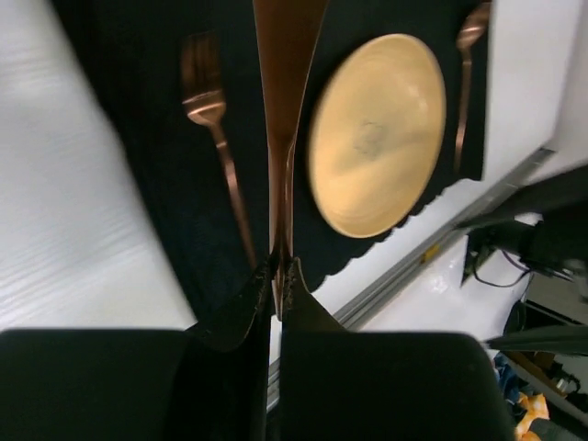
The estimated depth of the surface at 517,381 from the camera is 1497 mm.
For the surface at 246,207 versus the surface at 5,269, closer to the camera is the surface at 5,269.
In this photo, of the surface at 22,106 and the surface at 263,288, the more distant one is the surface at 22,106.
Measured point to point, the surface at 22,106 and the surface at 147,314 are 168 mm apart.
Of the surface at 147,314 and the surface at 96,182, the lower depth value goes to the surface at 96,182.
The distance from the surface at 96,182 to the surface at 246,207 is 116 mm.
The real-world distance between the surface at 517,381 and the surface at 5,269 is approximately 1811 mm.
